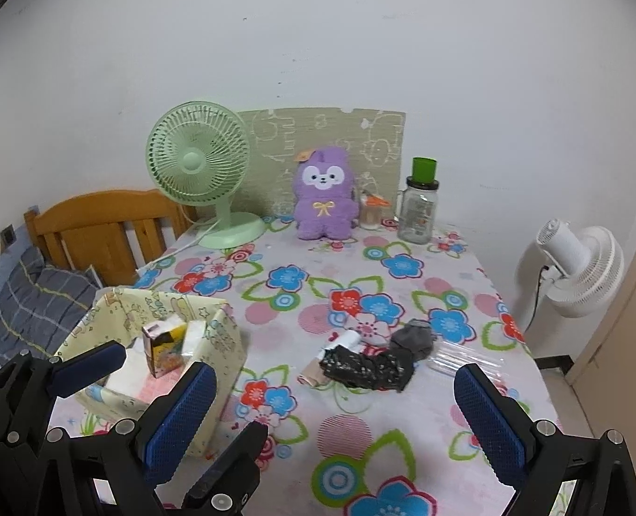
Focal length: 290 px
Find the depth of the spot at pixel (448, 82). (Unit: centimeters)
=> The camera is 55.6 cm from the spot at pixel (448, 82).
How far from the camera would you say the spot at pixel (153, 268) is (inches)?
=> 22.3 in, roughly.
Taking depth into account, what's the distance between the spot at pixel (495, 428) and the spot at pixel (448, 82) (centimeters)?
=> Looks like 73.6 cm.
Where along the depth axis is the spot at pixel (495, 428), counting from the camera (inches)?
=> I'd say 2.6 in.
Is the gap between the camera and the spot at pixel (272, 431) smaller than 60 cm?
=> yes
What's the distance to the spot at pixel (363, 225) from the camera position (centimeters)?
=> About 69.3 cm from the camera.
